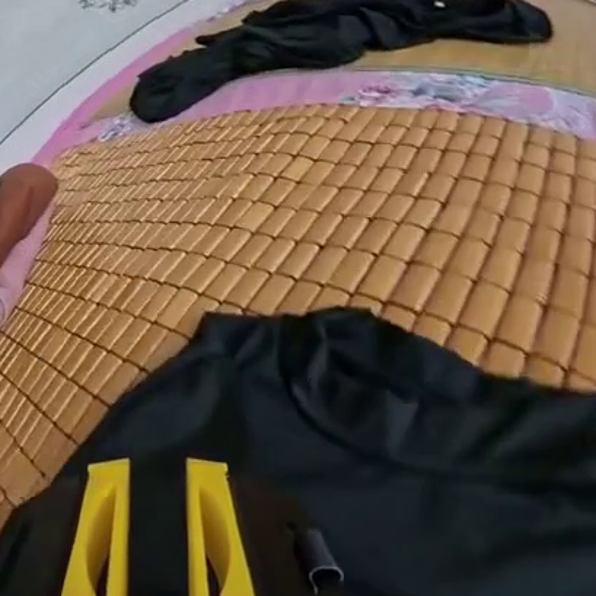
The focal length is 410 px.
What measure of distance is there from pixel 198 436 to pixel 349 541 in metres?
0.115

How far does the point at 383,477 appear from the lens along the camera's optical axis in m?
0.199

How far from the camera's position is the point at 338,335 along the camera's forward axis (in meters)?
0.254

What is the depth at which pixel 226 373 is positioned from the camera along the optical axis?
271 mm

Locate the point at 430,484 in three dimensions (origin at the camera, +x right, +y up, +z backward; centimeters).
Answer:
(7.0, -8.3, -18.9)

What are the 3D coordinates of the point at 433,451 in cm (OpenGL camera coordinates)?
(7.1, -6.9, -19.8)

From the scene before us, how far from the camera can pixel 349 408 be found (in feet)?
0.739

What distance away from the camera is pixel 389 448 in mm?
205

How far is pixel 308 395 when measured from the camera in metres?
0.238

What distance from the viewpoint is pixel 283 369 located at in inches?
10.22

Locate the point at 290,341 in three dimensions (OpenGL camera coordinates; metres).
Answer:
(-0.005, -0.027, -0.268)

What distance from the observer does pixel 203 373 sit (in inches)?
10.67

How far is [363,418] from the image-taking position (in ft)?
0.716

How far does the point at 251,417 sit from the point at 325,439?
0.049m
